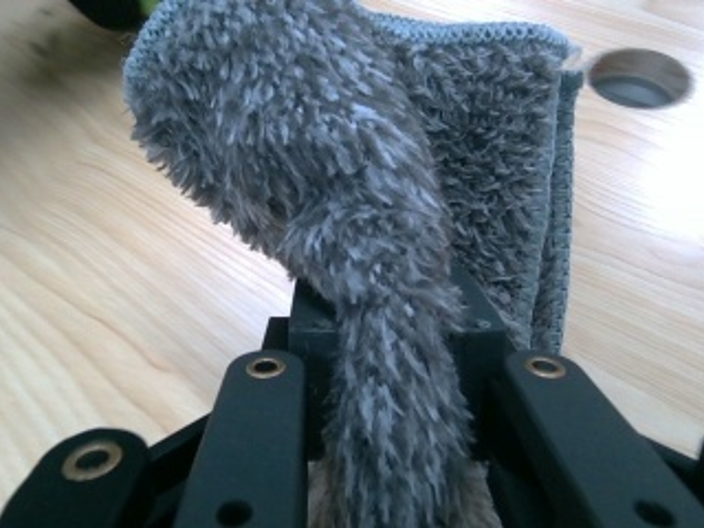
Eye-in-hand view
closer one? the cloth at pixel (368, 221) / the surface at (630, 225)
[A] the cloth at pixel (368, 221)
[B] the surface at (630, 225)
A
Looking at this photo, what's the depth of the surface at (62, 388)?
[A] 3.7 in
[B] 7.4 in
B
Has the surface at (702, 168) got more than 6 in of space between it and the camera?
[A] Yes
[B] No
A
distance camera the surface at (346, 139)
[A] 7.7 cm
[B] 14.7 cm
A
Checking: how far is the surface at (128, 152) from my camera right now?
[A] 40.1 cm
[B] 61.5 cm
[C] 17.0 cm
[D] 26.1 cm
D
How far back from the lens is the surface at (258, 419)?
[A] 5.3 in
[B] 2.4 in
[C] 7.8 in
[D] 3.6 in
B
